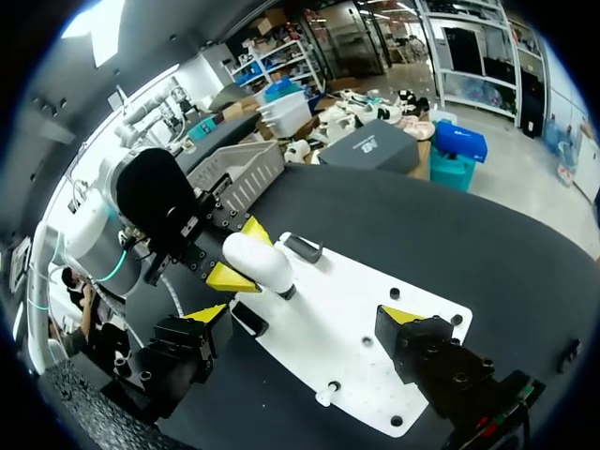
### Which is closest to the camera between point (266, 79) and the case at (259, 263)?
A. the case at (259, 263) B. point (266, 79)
A

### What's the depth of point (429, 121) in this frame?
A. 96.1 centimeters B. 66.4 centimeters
A

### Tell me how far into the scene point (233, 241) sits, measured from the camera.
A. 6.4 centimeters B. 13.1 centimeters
B

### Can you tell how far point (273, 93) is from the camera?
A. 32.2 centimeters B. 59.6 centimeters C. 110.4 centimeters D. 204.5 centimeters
D

